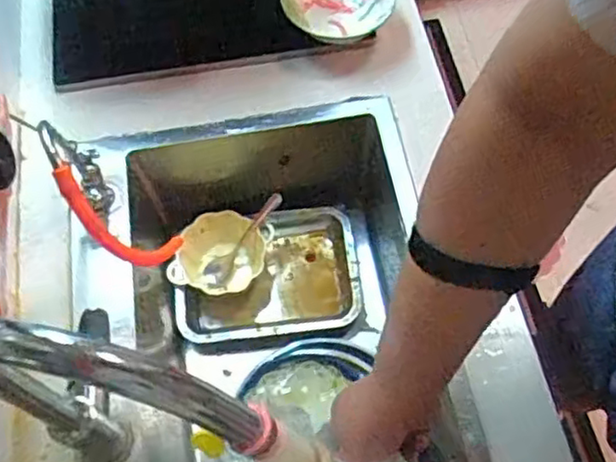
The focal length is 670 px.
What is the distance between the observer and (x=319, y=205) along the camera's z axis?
0.994 meters

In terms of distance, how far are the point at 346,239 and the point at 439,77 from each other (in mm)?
271

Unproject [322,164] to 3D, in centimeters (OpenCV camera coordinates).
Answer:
(2.1, -9.5, 94.5)

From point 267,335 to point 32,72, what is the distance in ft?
1.608

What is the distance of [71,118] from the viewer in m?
0.866

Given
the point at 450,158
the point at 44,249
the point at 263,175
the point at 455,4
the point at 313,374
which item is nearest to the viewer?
the point at 450,158

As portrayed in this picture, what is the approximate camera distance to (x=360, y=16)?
900 millimetres

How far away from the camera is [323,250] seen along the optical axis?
0.989 m

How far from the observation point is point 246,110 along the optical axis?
859mm

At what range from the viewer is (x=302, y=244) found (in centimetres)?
99.8

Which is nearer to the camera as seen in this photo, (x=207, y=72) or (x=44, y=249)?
(x=44, y=249)

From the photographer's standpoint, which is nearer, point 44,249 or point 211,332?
point 44,249

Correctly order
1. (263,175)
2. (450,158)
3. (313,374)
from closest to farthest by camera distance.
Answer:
(450,158), (313,374), (263,175)

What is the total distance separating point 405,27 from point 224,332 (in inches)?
18.87

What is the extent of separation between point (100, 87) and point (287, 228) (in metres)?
0.321

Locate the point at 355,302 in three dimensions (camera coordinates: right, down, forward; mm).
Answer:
(67, 100, 938)

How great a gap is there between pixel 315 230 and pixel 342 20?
0.302 meters

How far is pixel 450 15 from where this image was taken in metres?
1.934

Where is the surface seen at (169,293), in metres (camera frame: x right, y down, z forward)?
(-0.185, 0.084, 0.908)

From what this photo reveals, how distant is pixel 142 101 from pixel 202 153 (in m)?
0.104

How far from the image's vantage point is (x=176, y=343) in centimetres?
90.0

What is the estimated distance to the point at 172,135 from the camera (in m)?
0.854
